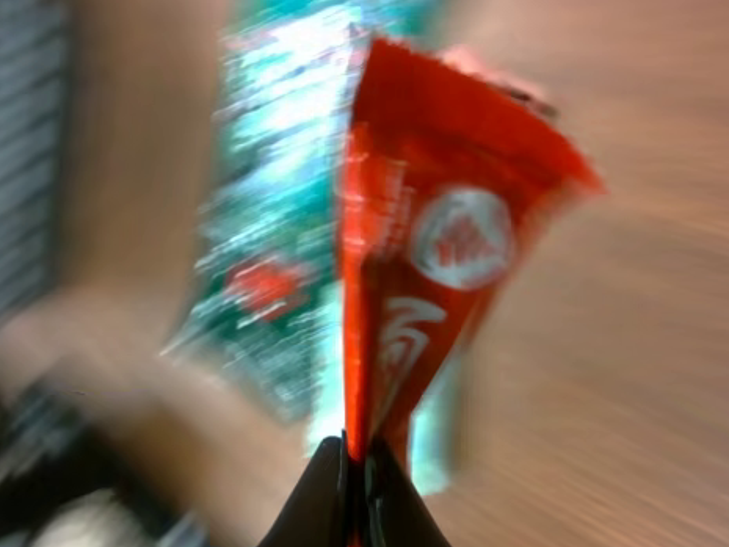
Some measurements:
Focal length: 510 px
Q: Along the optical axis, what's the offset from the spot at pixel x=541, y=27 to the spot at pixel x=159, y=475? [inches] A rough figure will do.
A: By about 8 in.
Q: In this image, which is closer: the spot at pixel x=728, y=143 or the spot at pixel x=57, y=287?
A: The spot at pixel x=728, y=143, it seems.
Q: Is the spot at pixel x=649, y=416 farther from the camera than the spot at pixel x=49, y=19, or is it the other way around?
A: Farther: the spot at pixel x=49, y=19
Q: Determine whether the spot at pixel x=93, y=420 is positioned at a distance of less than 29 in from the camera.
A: Yes
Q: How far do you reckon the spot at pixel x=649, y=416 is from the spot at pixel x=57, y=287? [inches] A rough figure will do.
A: Close to 20 in.
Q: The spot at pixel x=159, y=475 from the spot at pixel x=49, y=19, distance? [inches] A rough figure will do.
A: About 16 in, straight-line.
